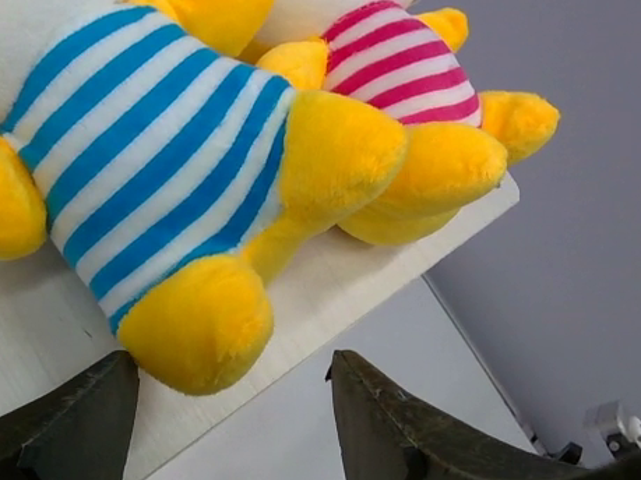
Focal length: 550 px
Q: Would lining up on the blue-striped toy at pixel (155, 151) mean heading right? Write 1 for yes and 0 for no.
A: 0
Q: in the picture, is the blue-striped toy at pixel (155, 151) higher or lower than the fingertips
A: Higher.
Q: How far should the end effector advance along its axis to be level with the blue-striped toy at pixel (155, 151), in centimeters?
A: About 2.7 cm.
